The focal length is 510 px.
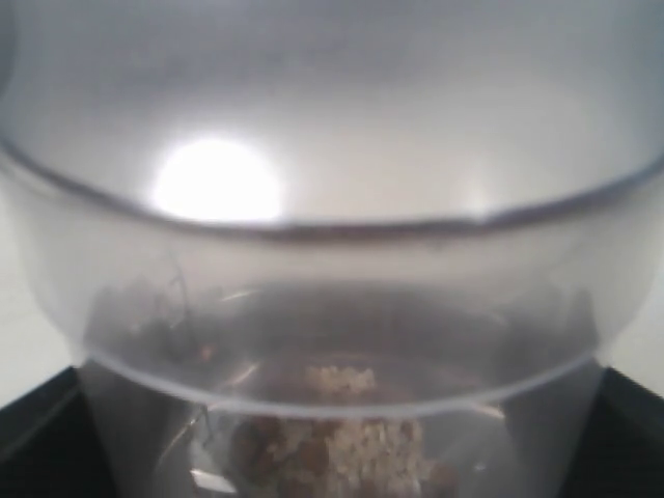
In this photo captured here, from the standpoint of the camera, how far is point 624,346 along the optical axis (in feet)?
0.904

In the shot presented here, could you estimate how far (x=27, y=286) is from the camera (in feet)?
0.905

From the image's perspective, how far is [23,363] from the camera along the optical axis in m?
0.232
